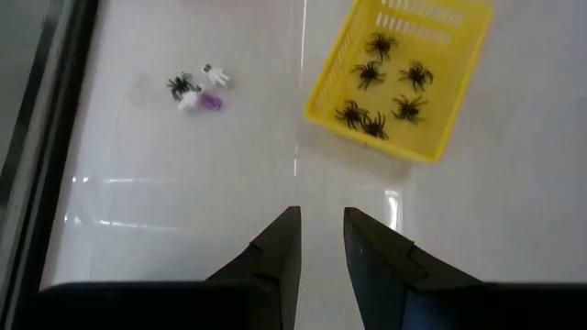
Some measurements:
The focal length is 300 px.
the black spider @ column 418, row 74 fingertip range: 24.2 cm
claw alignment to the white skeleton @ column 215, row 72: left: 9.7 cm and up: 4.3 cm
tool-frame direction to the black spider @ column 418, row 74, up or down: up
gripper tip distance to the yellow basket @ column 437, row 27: 26.0 cm
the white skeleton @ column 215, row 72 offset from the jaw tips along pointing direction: 23.4 cm
